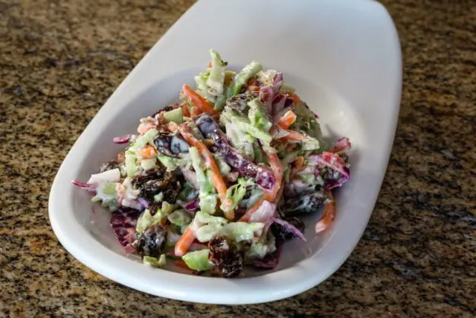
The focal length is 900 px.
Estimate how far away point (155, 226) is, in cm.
33.3
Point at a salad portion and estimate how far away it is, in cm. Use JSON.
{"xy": [222, 175], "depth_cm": 33.9}
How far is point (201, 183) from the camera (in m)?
0.336
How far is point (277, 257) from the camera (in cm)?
33.5
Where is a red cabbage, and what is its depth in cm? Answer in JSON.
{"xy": [234, 155], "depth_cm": 34.0}
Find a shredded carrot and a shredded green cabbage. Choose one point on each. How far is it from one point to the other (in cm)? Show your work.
Shredded carrot: at (210, 165), depth ≈ 33.6 cm
Shredded green cabbage: at (198, 260), depth ≈ 32.0 cm
Offset in the image plane ≈ 3.4 cm
Depth offset = 33.6 - 32.0 = 1.6 cm
Straight-line distance = √(offset in the image plane² + depth offset²) = √(3.4² + 1.6²) = 3.8 cm
